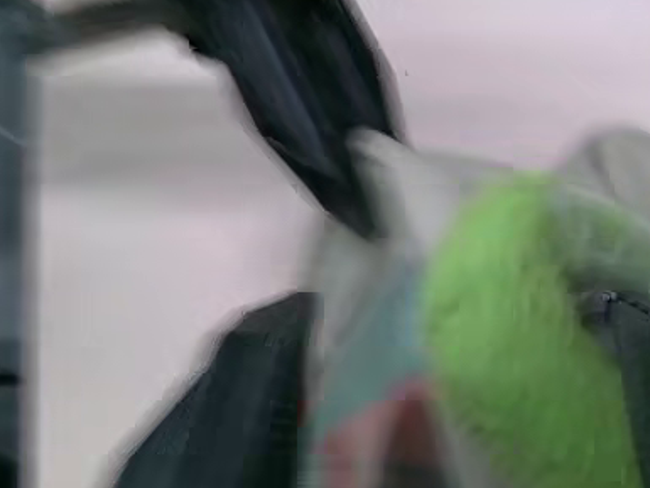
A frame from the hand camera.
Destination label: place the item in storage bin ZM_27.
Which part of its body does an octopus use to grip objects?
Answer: An octopus grips objects with the suckers on its arms.
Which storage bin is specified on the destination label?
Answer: Storage bin ZM_27.
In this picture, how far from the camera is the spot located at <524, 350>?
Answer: 9.5 cm
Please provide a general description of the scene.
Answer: The photo is a blurred close view in which dark gripper parts appear near a cluster of items on the right. The cluster includes pale grey, teal, reddish and vividly coloured surfaces, with a dark item at the right edge. The background is a plain, pale surface.
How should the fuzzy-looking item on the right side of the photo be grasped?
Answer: Gently, with light, even pressure.
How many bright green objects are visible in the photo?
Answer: There is one bright green object visible.
